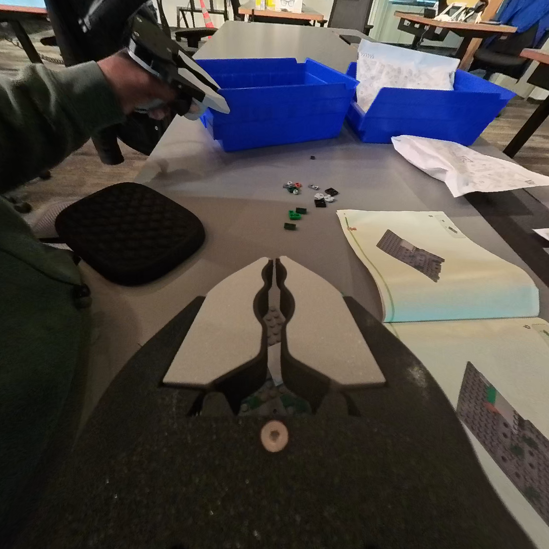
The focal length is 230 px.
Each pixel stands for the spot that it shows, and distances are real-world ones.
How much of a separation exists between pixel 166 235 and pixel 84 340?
5.27 inches

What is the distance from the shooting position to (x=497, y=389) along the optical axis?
0.200 metres

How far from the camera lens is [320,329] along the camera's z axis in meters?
0.080

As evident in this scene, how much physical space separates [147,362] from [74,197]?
1936 millimetres

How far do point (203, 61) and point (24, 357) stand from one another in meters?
0.593

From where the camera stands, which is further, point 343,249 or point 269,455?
point 343,249

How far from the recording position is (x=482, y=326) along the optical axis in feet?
0.778

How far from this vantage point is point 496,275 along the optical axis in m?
0.256

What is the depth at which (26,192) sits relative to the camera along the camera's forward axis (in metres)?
1.467

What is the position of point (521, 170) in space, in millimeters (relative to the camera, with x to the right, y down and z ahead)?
(447, -188, 416)

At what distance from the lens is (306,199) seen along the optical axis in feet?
1.209

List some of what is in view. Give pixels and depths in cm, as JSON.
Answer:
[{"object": "grey plate", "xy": [274, 326], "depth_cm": 22.7}]

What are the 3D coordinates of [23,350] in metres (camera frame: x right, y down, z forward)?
(-0.173, 0.053, 0.158)

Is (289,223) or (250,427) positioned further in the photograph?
(289,223)

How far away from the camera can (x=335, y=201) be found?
0.370 m

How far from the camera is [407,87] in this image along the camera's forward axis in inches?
21.87

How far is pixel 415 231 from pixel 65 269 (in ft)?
1.404
